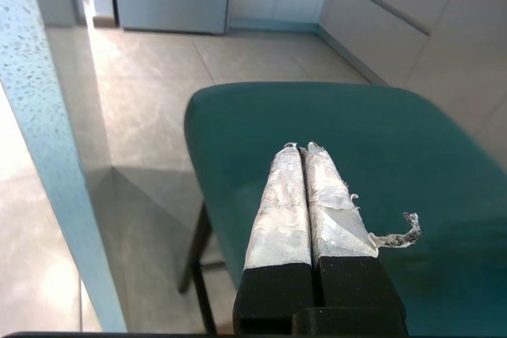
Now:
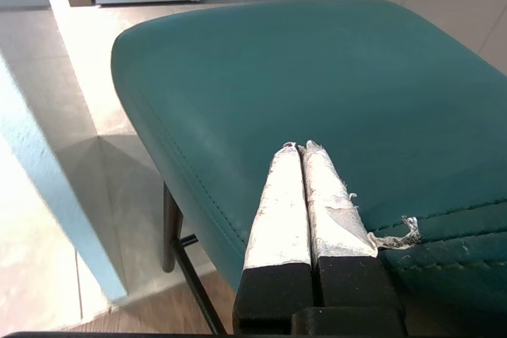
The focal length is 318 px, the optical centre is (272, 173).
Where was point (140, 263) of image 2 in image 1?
[146, 311]
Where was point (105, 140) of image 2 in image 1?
[119, 171]
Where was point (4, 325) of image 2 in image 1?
out of view
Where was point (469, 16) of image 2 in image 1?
[480, 92]
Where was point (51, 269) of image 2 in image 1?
[52, 310]
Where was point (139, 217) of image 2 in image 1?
[147, 260]
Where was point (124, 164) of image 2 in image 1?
[137, 199]
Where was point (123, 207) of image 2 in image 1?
[132, 247]
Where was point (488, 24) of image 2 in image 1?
[498, 103]
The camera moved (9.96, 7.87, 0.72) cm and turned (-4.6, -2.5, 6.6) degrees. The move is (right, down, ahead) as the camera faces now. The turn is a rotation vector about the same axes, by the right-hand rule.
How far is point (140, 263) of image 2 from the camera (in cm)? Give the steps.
In image 1: (146, 311)
Lens distortion: small
Without the rotation = (146, 311) rotated by (4.6, 2.5, -6.6) degrees = (180, 292)
Shift in x = 180 - 140 = 40 px
Pixels from centre = 180 - 272 = -92 px
Depth = (focal length × move right - pixels from centre × move ahead) / shift = (318 × 9.96 - (-92) × 0.72) / 40 = (3167.28 - (-66.24)) / 40 = 3233.52 / 40 = 80.8 cm
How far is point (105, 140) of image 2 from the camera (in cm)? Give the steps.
In image 1: (119, 171)
Lens distortion: small
Without the rotation = (119, 171) rotated by (4.6, 2.5, -6.6) degrees = (135, 162)
Shift in x = 135 - 105 = 30 px
Pixels from centre = 135 - 272 = -137 px
Depth = (focal length × move right - pixels from centre × move ahead) / shift = (318 × 9.96 - (-137) × 0.72) / 30 = (3167.28 - (-98.64)) / 30 = 3265.92 / 30 = 108.9 cm
